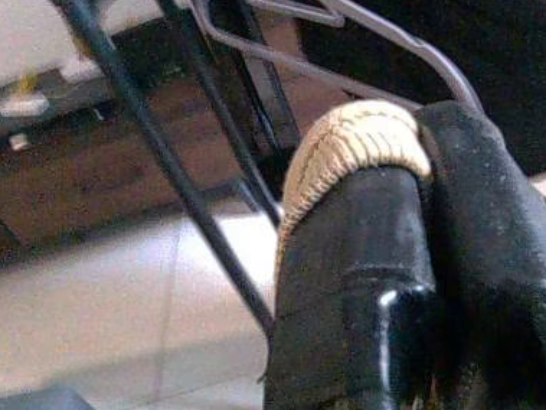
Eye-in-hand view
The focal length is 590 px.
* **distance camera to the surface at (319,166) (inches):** 3
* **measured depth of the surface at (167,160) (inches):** 24
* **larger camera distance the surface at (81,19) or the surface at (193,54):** surface at (193,54)
